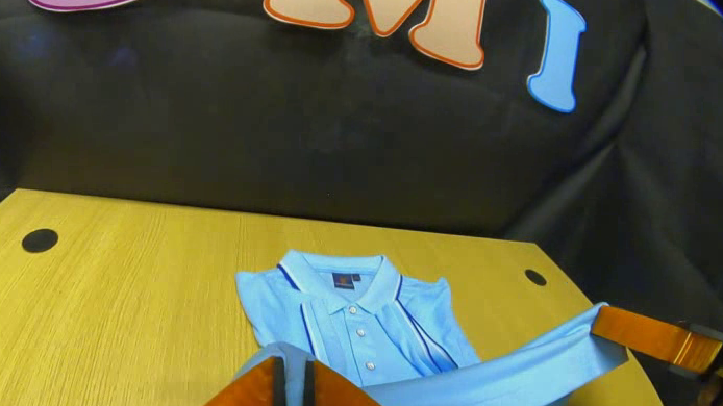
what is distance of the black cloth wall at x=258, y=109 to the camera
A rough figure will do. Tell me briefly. Approximately 39 cm.
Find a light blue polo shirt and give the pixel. x=353, y=327
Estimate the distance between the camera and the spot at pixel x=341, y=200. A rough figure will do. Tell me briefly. 52 cm from the camera.
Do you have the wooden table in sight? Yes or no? Yes
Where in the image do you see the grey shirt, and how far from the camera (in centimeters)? I'd need a view that shows the grey shirt, and this one doesn't.
